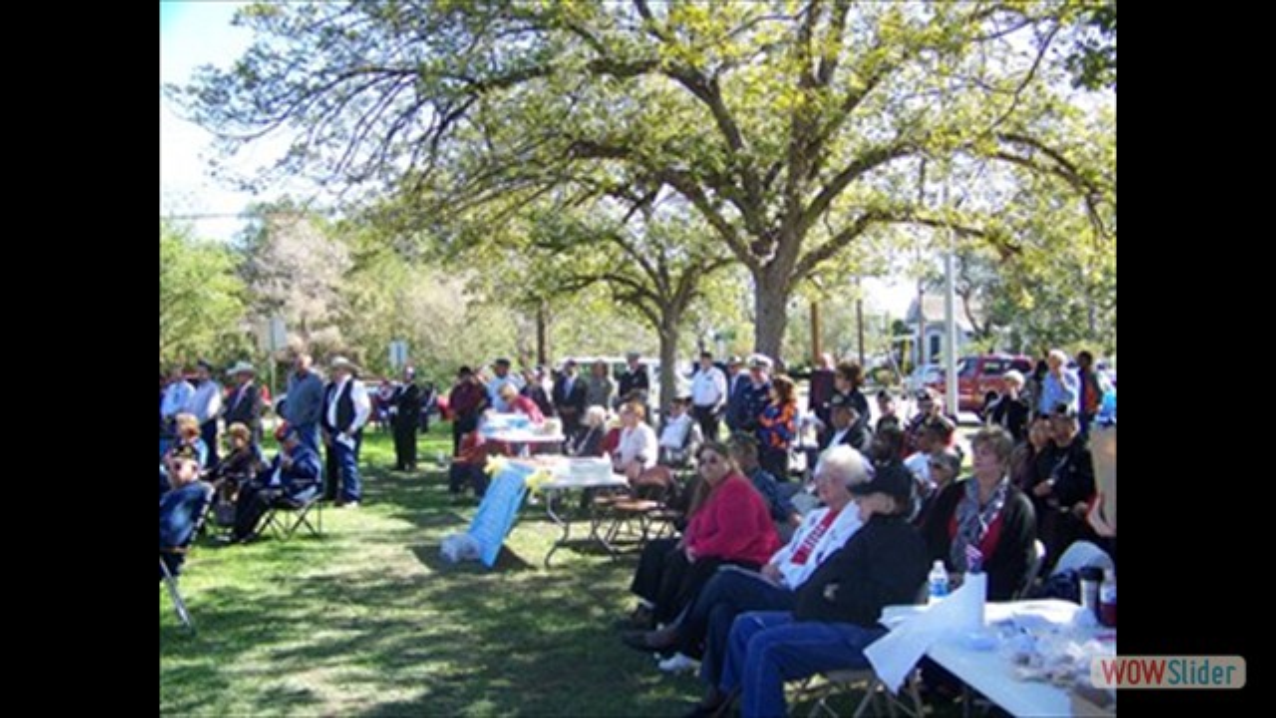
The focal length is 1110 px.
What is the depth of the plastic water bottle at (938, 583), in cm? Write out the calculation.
Opposite edges: (938, 560), (938, 599)
Real span ≈ 16.0 cm
Span in the image = 599 − 560 = 39 px
Distance = focal length × real span / span in the image = 1110 × 16.0 / 39 = 455.4 cm
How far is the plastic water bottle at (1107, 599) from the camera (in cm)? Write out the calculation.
Opposite edges: (1109, 571), (1107, 627)
Real span ≈ 18.6 cm
Span in the image = √((1109 − 1107)² + (627 − 571)²) = 56 px
Distance = focal length × real span / span in the image = 1110 × 18.6 / 56 = 368.7 cm
